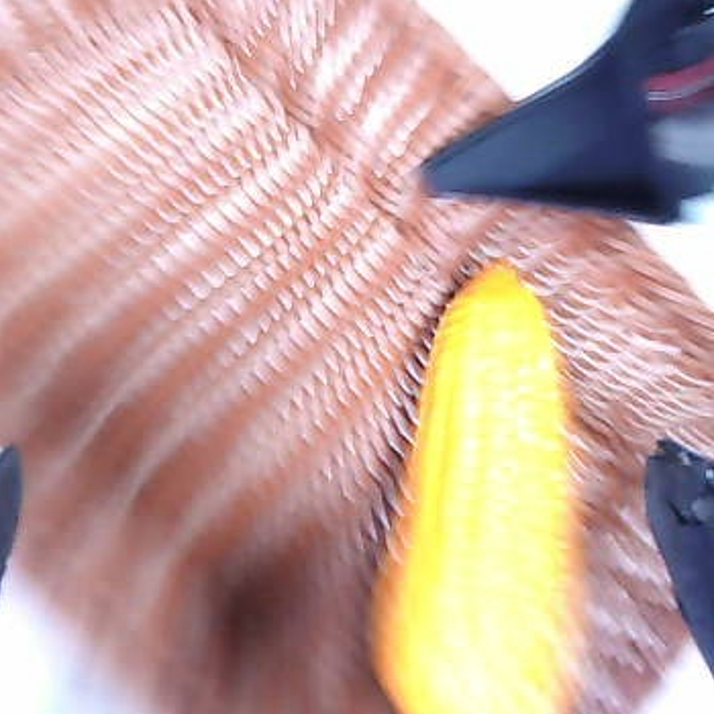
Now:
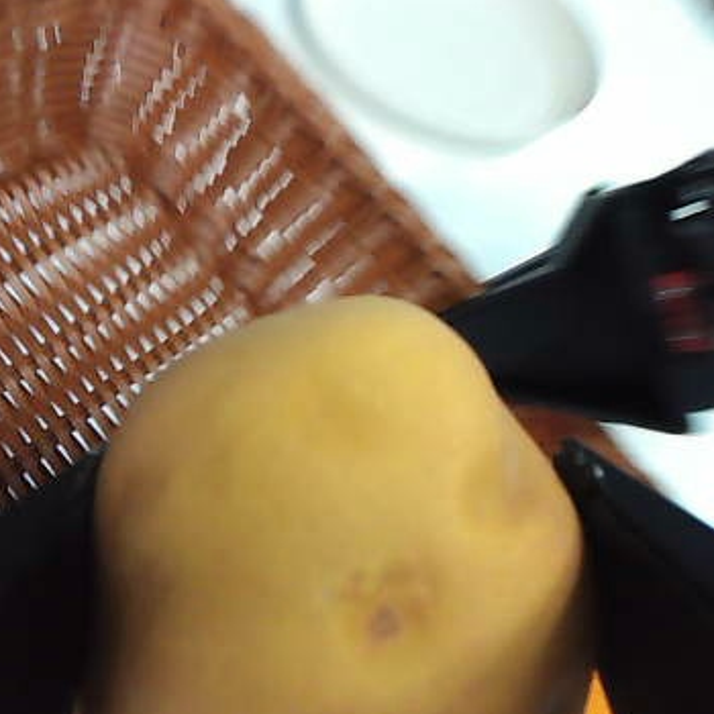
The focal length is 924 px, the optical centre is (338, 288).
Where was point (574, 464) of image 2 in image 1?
on the gripper
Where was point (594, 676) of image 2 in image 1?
on the gripper
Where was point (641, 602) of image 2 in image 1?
on the gripper
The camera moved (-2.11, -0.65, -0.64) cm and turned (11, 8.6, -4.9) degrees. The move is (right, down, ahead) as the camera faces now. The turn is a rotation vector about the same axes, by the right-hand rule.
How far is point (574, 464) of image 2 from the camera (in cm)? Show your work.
Match in image 1: it moves with the camera, so can't triangulate
Estimated depth ≈ 12.3 cm
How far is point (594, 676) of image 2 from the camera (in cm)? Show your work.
Match in image 1: it moves with the camera, so can't triangulate
Estimated depth ≈ 11.5 cm
